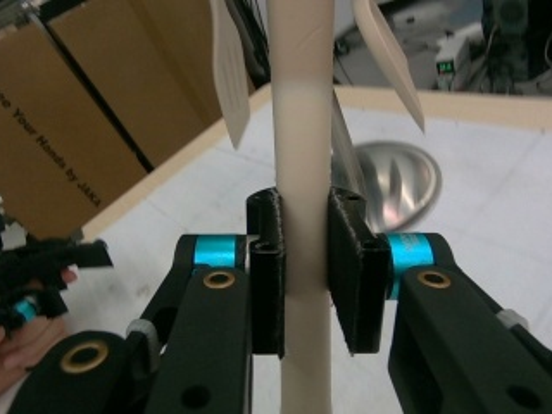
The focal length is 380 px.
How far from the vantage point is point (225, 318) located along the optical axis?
5.8 cm

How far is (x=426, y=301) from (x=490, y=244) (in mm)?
238

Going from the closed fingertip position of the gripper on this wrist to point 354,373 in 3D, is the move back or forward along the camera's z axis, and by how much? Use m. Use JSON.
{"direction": "forward", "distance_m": 0.124}

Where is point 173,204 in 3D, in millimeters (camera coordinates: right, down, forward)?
(-136, -3, 491)

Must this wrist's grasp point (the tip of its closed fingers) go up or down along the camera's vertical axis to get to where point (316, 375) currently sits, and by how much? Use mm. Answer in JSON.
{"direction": "down", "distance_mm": 44}

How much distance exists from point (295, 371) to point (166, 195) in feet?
1.436

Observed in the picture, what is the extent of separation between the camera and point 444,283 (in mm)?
69

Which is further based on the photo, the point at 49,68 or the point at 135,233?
the point at 49,68

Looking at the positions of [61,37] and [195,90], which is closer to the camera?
[61,37]

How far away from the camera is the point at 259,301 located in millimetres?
77

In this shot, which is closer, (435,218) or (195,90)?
(435,218)

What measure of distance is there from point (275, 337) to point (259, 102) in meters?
0.625

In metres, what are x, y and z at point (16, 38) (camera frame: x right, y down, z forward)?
(-1.059, -0.687, 1.483)

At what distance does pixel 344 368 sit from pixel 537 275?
134mm

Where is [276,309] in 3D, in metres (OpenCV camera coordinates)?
(0.000, 0.021, 0.077)

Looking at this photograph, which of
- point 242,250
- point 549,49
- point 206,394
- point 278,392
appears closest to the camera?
point 206,394

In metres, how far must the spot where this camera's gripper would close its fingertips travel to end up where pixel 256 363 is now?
0.190

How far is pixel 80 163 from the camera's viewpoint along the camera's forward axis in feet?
5.797

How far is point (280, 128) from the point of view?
0.094 metres

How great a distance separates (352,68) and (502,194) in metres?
2.069

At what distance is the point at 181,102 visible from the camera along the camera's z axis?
1.945m

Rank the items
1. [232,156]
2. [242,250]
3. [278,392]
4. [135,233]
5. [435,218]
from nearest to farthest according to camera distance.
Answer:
[242,250] < [278,392] < [435,218] < [135,233] < [232,156]

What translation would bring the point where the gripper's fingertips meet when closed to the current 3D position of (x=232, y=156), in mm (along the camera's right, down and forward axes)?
(-67, -77, 410)

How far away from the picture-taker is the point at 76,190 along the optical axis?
1795 mm

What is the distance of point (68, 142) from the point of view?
1.708 m

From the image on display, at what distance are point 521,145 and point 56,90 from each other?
1814 millimetres

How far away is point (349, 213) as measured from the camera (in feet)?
0.292
